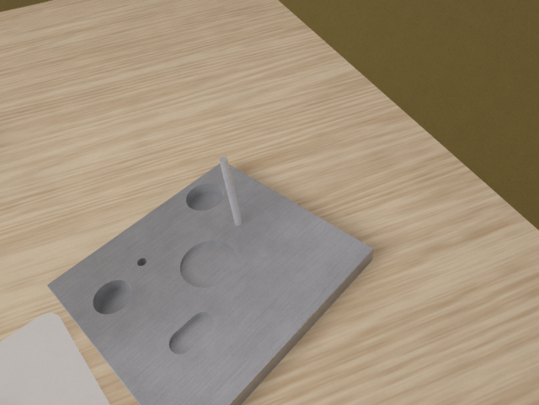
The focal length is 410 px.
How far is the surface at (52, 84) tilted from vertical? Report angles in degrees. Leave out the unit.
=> 90
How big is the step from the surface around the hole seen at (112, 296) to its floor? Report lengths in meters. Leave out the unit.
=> 0.01
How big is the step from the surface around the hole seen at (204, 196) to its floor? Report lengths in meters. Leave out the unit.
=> 0.01
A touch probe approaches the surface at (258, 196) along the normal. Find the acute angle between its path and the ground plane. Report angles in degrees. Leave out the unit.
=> 90
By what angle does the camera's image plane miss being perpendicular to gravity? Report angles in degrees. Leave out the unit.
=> 45
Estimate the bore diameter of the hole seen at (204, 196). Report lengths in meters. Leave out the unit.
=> 0.03
